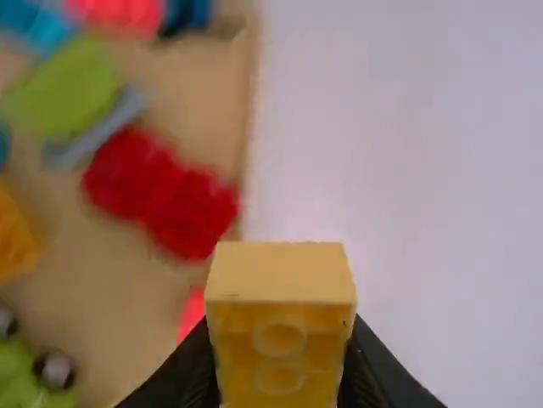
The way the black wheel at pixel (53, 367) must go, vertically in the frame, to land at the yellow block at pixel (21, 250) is up.
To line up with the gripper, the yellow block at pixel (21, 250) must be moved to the right in this image.
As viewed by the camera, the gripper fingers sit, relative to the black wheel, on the right.
